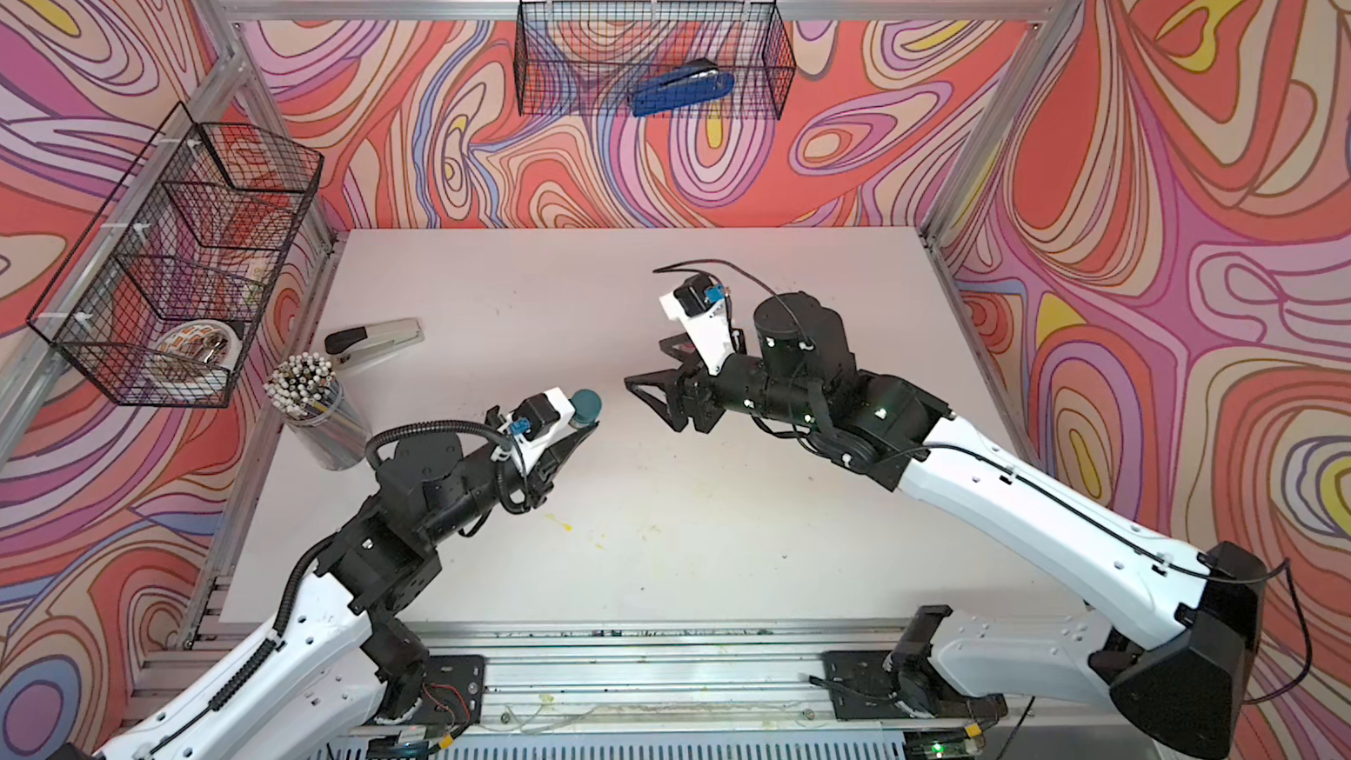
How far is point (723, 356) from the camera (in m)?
0.619
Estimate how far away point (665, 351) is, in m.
0.723
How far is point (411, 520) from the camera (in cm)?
53.9
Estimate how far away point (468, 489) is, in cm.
57.3
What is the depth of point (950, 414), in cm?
51.4
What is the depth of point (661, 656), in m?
0.779
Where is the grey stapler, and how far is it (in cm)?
(387, 337), 104.9 cm
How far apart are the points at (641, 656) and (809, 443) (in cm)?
42.4
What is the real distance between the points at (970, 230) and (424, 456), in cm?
105.7
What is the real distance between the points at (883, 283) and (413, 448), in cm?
91.4
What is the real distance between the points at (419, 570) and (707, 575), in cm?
43.4
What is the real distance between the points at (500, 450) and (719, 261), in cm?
26.1
